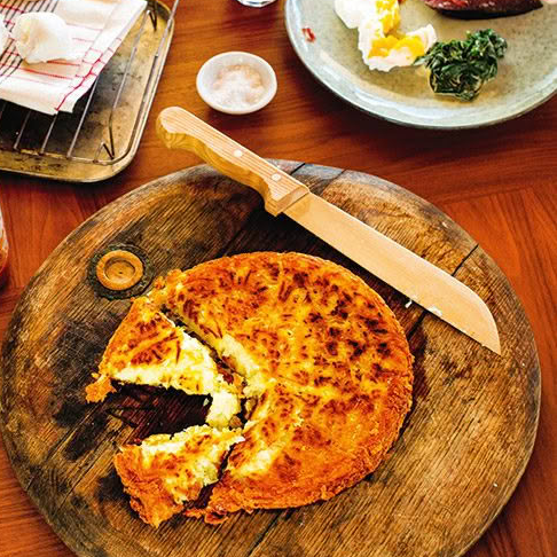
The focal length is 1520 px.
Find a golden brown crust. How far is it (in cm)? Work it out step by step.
Position in the image: (287, 376)
Opposite edges: (229, 257), (339, 491)
Size in the image = √((339 - 229)² + (491 - 257)²) = 259 px
Actual size ≈ 19.0 cm
Distance from the camera = focal length · actual size / size in the image = 1520 · 19.0 / 259 = 111.5 cm
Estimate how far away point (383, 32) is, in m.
1.316
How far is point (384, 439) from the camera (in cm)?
108.1
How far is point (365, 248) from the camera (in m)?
1.163
